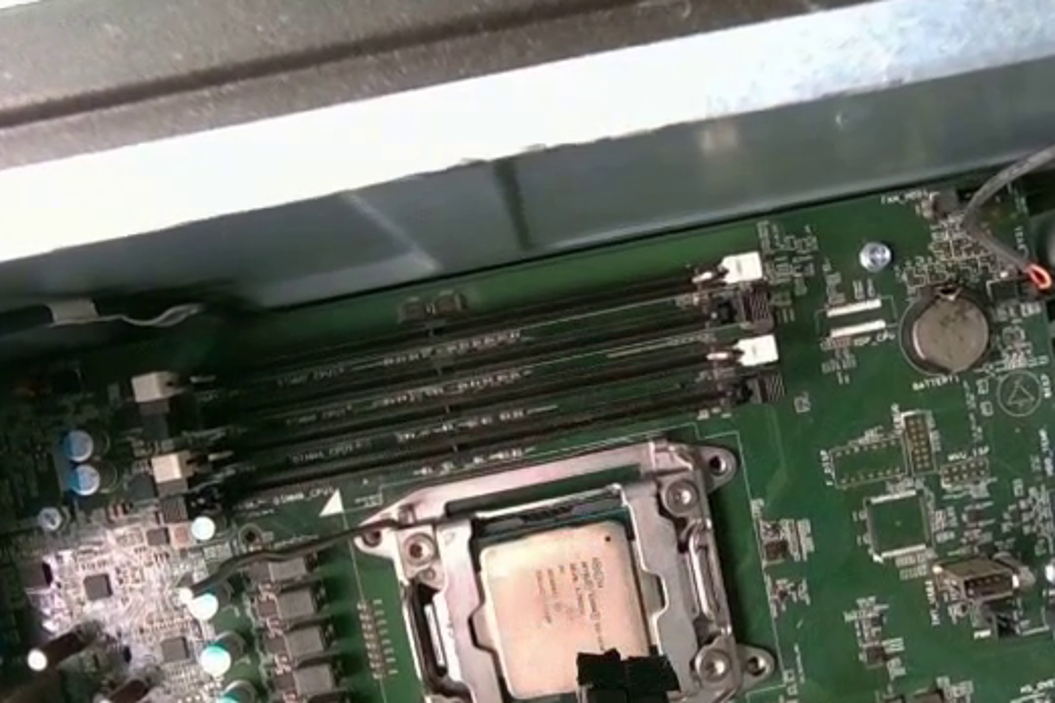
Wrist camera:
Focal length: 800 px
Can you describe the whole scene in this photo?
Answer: The photo looks down on a green circuit board inside a metal computer case. A processor sits in a silvery metal socket frame, with long dark memory slots above it and a round coin battery to the right. A light-coloured metal edge of the case crosses the top of the view.
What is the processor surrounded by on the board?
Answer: A silvery metal socket frame
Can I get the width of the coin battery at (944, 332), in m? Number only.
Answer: 0.023
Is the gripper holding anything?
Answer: No object can be seen held by the black gripper tips at the bottom edge, which appear over the processor.
